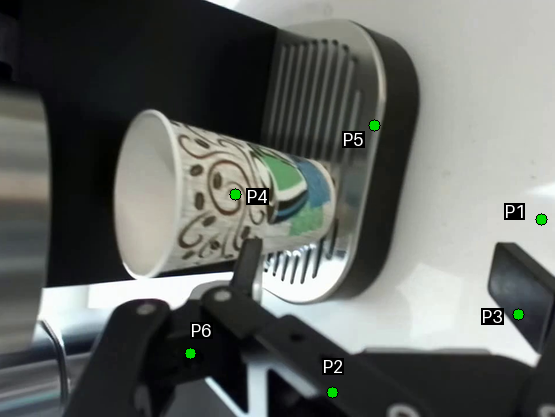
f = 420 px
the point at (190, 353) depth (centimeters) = 11.5
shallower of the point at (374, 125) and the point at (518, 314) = point at (518, 314)
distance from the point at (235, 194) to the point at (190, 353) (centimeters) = 10.9
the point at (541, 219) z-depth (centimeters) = 20.9
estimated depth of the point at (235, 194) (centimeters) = 21.3
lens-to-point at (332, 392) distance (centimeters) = 7.3
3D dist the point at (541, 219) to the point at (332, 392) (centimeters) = 18.6
